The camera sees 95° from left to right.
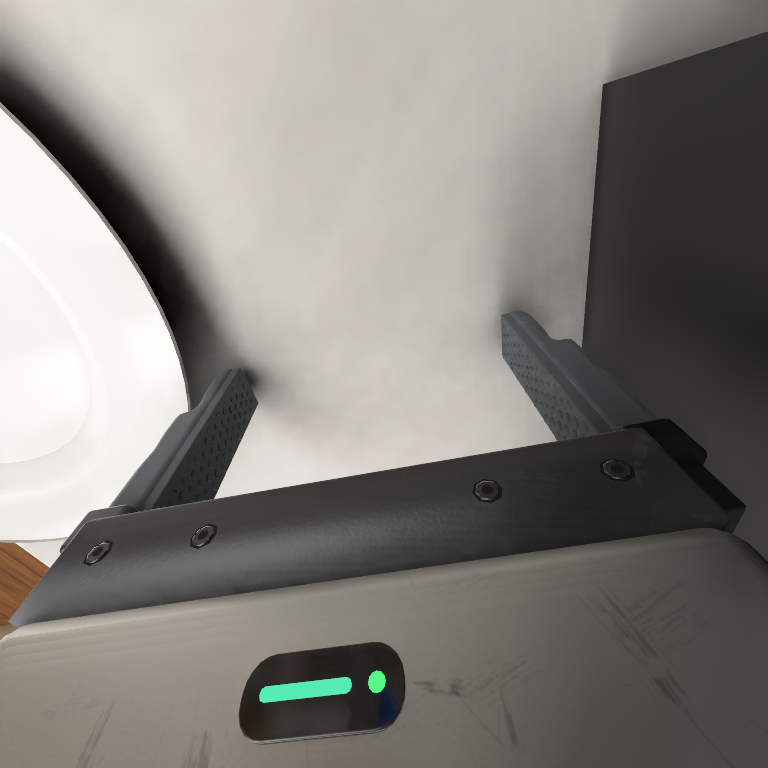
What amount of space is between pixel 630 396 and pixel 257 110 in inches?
5.34

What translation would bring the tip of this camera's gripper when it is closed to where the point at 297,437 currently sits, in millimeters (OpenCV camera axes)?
(-40, 38, 30)

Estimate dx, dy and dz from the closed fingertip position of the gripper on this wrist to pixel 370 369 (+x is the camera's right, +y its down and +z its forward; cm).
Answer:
(-0.1, 0.3, 0.9)

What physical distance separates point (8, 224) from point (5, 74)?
42mm

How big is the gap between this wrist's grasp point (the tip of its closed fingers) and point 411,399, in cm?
3.1

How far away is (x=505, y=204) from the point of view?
0.411ft

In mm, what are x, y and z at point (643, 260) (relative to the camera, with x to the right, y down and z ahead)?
(78, -37, 106)

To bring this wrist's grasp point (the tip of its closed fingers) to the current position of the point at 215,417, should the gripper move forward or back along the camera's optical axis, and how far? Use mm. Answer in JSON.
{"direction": "back", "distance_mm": 26}

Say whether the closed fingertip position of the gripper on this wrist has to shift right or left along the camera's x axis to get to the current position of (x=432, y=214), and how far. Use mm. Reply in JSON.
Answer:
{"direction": "right", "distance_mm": 23}

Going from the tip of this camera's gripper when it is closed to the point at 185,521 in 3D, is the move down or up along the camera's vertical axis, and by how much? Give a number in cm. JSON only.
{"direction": "down", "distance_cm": 3.6}

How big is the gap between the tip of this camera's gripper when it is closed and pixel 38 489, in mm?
183

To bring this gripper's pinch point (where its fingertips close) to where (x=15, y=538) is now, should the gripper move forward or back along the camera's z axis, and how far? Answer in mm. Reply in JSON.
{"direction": "forward", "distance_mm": 42}

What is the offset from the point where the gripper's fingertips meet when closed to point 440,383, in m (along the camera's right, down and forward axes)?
(0.032, 0.010, 0.014)

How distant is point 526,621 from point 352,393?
5.23 inches

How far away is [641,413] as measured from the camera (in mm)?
82

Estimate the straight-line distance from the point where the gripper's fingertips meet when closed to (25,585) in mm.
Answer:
2894

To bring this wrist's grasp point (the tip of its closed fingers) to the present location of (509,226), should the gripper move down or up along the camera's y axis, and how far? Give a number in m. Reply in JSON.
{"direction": "up", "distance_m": 0.048}

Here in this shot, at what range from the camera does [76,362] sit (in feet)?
0.492

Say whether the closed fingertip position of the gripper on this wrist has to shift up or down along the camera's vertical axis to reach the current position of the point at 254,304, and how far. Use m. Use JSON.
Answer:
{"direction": "up", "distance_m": 0.023}

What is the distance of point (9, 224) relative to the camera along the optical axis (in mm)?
112
